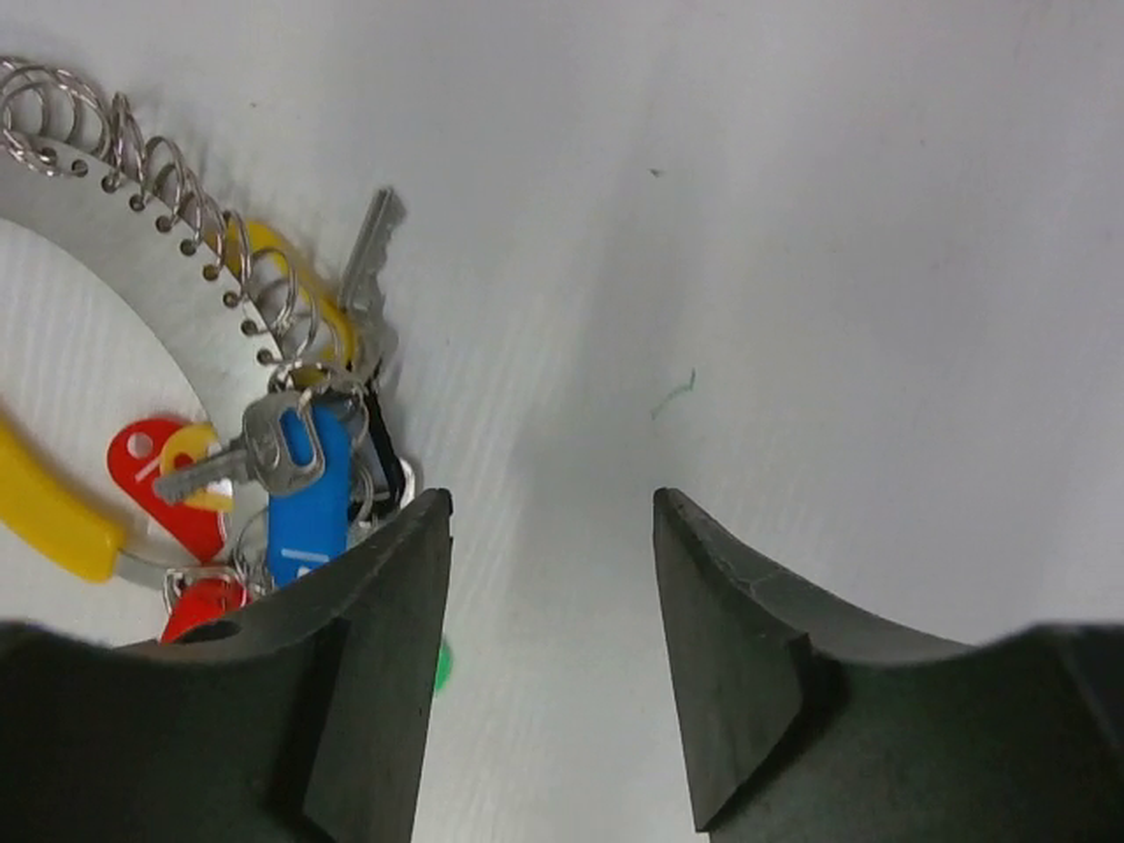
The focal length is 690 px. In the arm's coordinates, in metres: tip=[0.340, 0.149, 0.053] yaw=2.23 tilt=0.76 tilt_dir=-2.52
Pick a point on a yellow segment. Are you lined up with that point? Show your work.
Yellow segment: pixel (44, 513)
Where the gripper would land, going straight down: (549, 466)
Error right in the image ≈ -0.135 m
Error up in the image ≈ -0.011 m
Image right, in the arm's axes = (cos(yaw), sin(yaw)) = (cos(2.23), sin(2.23)) = (-0.612, 0.790)
Image up, in the arm's axes = (-sin(yaw), cos(yaw)) = (-0.790, -0.612)
Move = error right × image right + error up × image up = -0.135 × (-0.612, 0.790) + (-0.011) × (-0.790, -0.612) = (0.091, -0.100) m
New position = tip + move = (0.340, 0.149) + (0.091, -0.100) = (0.431, 0.049) m
Length of the move = √(0.091² + (-0.100)²) = 0.135 m
Lined up (within 0.02 m)? 0.135 ≥ 0.02, so no
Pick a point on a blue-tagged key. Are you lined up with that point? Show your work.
Blue-tagged key: pixel (306, 534)
Where the gripper would land, going straight down: (549, 466)
Error right in the image ≈ -0.060 m
Error up in the image ≈ -0.013 m
Image right, in the arm's axes = (cos(yaw), sin(yaw)) = (cos(2.23), sin(2.23)) = (-0.612, 0.790)
Image up, in the arm's axes = (-sin(yaw), cos(yaw)) = (-0.790, -0.612)
Move = error right × image right + error up × image up = -0.060 × (-0.612, 0.790) + (-0.013) × (-0.790, -0.612) = (0.047, -0.039) m
New position = tip + move = (0.340, 0.149) + (0.047, -0.039) = (0.387, 0.110) m
Length of the move = √(0.047² + (-0.039)²) = 0.061 m
Lined up (within 0.02 m)? 0.061 ≥ 0.02, so no
